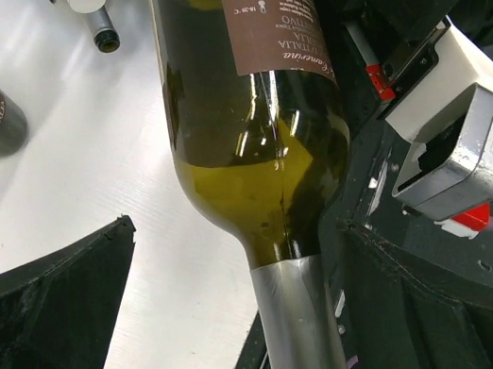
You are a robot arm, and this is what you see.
1. Camera-frame coordinates of the brown label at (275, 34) (x right, y down, z forward), in inches?
[0.3, -2.0, 5.0]
2. Express the location of the bottle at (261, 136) relative to the camera as a 3D vector in inches, with the axes being x right, y down, z forward.
[0.1, -0.6, 4.8]
